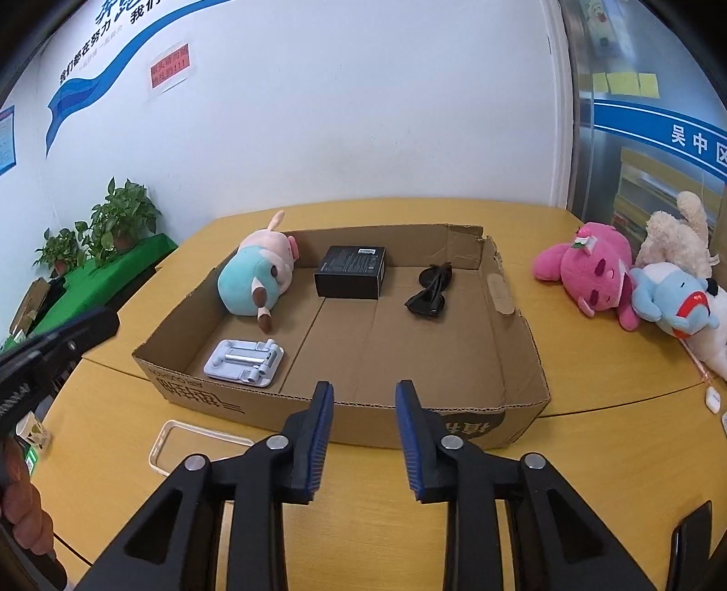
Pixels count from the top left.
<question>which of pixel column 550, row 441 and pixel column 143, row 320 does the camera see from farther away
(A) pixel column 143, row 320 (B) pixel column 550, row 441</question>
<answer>A</answer>
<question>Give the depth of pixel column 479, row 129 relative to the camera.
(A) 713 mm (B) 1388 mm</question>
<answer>A</answer>
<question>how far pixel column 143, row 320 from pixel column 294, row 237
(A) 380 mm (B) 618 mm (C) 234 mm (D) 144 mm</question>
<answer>A</answer>
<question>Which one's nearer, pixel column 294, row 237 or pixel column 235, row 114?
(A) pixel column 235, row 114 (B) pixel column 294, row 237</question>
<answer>B</answer>
